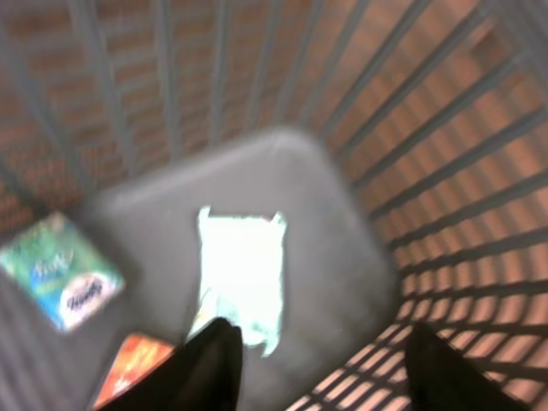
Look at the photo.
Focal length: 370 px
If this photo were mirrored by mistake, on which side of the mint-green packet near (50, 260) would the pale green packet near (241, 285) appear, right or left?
Left
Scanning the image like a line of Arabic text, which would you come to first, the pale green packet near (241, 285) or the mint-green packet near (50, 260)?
The pale green packet
